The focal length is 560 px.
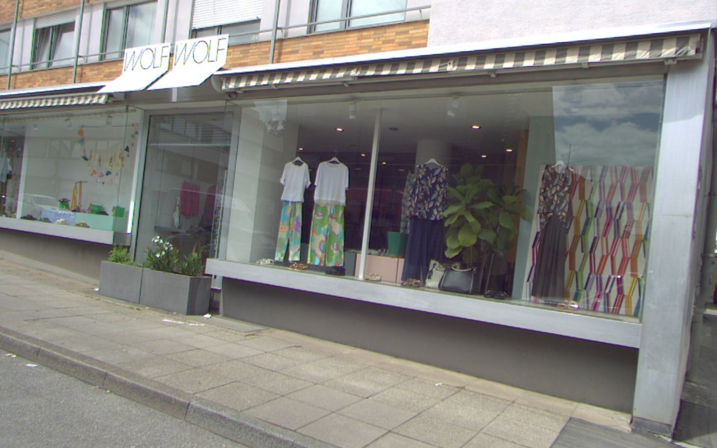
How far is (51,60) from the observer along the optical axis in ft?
51.5

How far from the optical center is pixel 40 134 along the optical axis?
11928 millimetres

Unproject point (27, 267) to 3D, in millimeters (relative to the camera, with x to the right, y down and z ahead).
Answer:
(-6353, 794, 10819)

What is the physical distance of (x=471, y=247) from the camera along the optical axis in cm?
660

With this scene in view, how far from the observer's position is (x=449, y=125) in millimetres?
7667

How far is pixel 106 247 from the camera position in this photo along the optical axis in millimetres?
9538

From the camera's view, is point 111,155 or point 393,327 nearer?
point 393,327

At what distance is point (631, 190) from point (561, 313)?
183 centimetres

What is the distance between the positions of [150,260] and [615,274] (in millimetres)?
6129

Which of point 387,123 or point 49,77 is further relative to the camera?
point 49,77

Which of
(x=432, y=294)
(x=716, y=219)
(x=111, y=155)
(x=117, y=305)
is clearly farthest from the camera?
(x=111, y=155)

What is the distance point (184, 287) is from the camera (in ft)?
25.3

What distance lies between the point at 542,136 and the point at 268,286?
3940 mm

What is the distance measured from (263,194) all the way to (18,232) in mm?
6055

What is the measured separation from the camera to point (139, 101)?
883 cm

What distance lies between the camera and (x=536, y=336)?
221 inches

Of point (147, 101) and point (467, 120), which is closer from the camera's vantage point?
point (467, 120)

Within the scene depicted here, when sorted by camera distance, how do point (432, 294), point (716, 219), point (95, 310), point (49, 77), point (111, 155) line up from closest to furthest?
point (432, 294) < point (716, 219) < point (95, 310) < point (111, 155) < point (49, 77)

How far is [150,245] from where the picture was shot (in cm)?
944

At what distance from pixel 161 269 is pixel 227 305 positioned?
1118mm

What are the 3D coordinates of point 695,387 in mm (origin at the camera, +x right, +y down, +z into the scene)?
(3892, 1826, 6434)

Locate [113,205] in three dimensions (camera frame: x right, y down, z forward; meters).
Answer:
(-4.88, -0.35, 11.24)

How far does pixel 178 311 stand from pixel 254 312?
105 centimetres
